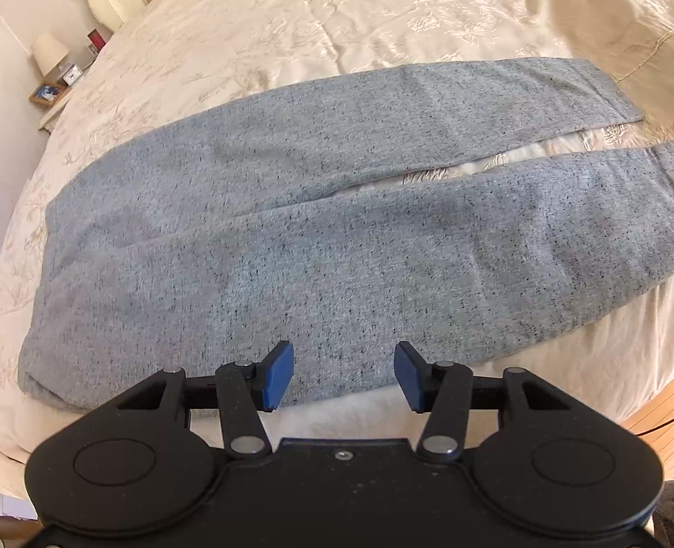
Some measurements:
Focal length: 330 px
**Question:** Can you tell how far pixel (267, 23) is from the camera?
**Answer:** About 52.1 cm.

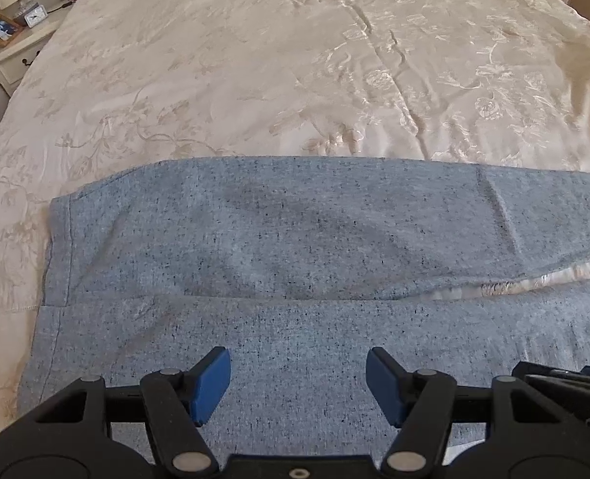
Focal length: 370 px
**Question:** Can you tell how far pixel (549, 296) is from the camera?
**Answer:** About 34.3 cm.

